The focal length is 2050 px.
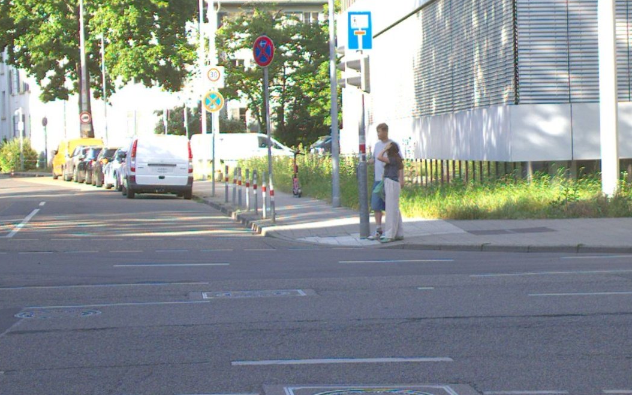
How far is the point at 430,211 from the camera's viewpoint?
3743 cm

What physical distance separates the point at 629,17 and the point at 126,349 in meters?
24.5

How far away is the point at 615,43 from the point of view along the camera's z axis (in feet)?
138

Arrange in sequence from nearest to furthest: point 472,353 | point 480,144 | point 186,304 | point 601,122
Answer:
point 472,353 < point 186,304 < point 601,122 < point 480,144

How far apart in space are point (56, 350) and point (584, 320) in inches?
173

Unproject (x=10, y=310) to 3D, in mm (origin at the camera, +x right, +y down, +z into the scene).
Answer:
(-2827, 1041, 19139)

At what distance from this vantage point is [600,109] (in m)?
42.0

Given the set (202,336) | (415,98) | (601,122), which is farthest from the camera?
(415,98)

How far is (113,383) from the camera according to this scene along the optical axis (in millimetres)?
13008

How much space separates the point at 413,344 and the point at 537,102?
89.3 ft

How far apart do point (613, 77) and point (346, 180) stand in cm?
1119

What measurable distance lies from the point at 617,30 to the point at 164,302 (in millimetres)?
24477

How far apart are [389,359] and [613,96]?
28.8m

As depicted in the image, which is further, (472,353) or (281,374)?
(472,353)

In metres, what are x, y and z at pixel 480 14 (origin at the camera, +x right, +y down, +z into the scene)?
(4.00, -4.44, 49.86)

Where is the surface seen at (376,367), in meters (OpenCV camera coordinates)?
(0.41, 1.12, 13.66)

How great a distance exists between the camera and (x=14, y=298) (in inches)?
815

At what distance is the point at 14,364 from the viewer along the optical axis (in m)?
14.3

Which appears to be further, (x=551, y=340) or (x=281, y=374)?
(x=551, y=340)

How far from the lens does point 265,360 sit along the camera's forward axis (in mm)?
14049

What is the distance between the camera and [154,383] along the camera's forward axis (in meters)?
12.9

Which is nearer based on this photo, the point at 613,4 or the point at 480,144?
the point at 613,4

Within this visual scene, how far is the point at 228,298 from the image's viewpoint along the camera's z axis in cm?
1990
